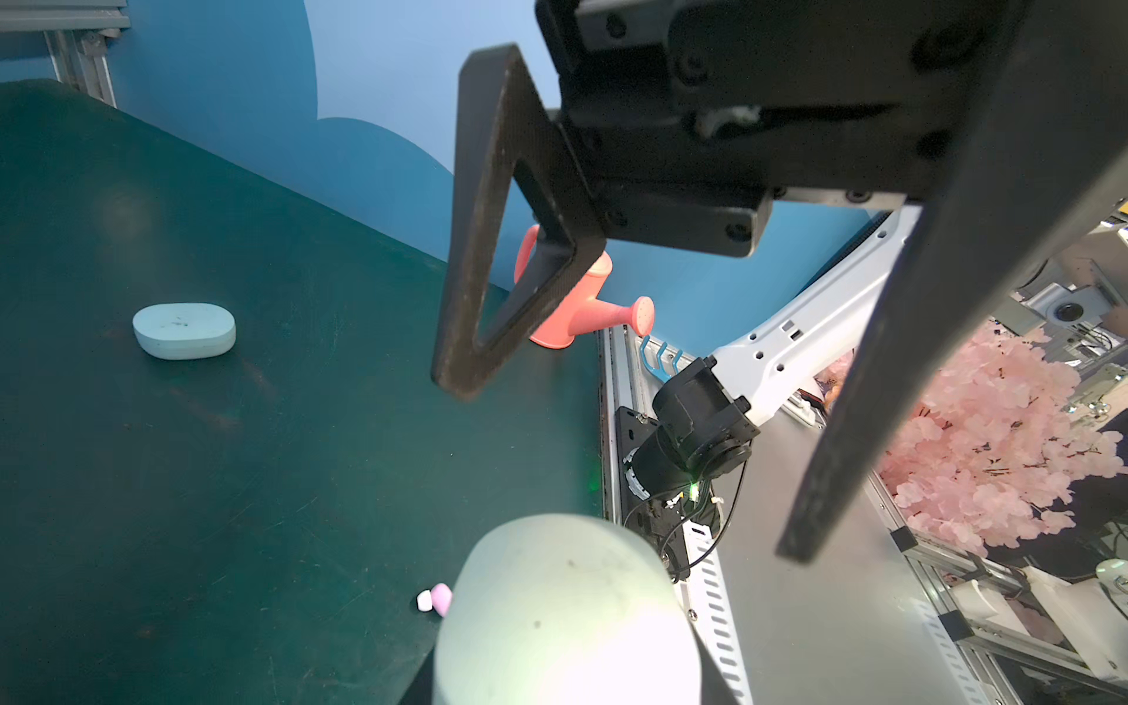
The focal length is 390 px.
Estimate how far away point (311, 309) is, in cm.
38.9
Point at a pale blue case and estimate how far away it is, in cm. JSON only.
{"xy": [184, 329], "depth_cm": 29.4}
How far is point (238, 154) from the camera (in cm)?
50.4
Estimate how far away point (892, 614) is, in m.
0.506
